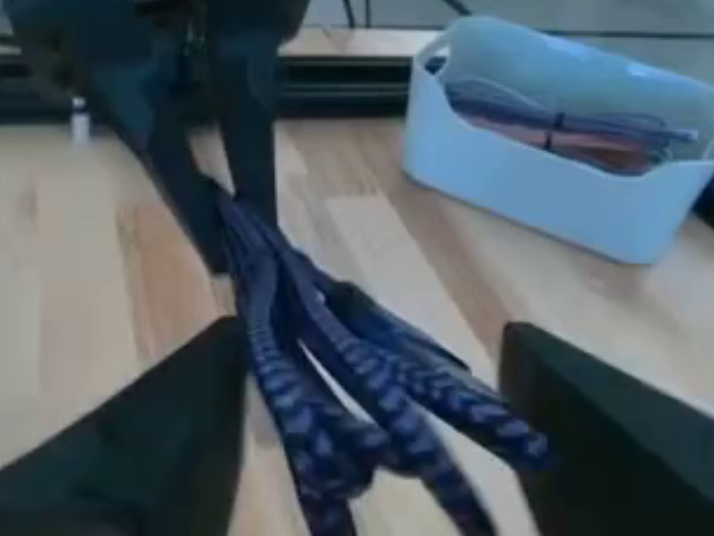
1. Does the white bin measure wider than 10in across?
no
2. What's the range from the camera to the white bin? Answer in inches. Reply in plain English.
Around 18.4in.
